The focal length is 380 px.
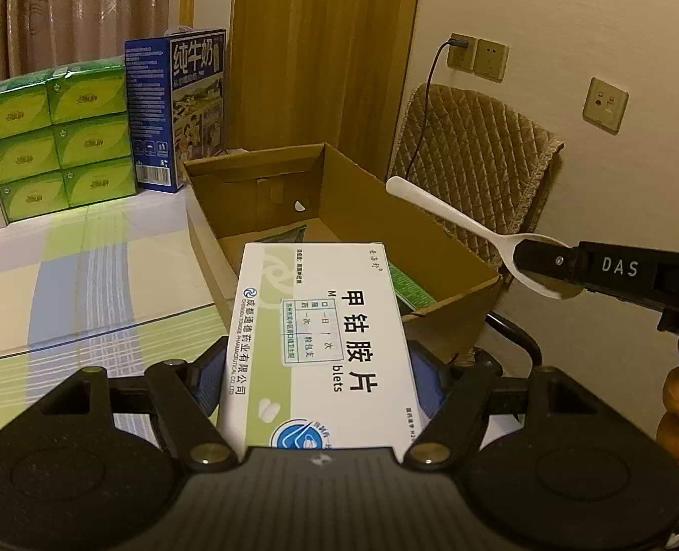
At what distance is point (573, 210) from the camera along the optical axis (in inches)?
26.33

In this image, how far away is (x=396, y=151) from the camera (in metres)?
1.046

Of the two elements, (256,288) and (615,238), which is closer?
(256,288)

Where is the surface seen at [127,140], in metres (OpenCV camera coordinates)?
(-0.351, -0.222, 0.523)

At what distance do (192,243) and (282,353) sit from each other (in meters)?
0.403

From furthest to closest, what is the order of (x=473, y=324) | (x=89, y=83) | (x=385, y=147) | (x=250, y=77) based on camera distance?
(x=385, y=147)
(x=250, y=77)
(x=89, y=83)
(x=473, y=324)

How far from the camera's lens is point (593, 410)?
0.227 ft

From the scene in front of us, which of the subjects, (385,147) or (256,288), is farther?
(385,147)

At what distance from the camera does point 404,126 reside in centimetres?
91.6

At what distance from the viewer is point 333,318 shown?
145 millimetres

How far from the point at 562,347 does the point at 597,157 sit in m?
0.444

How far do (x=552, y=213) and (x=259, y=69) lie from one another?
70.5cm

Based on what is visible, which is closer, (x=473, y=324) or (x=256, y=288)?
(x=256, y=288)

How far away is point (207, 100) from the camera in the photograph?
64.1 cm

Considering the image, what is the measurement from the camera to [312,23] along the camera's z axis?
0.701m

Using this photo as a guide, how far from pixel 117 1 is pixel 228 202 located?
3.906 feet

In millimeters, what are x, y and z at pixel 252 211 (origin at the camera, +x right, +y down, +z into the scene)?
(-125, -92, 526)

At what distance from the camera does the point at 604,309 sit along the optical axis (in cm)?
66.4

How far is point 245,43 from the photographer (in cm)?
65.2

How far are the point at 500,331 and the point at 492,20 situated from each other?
68.4 cm

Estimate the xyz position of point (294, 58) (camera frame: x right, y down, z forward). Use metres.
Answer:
(-0.096, -0.482, 0.733)

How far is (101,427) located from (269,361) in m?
0.072

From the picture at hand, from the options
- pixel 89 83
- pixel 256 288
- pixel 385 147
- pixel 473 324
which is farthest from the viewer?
pixel 385 147
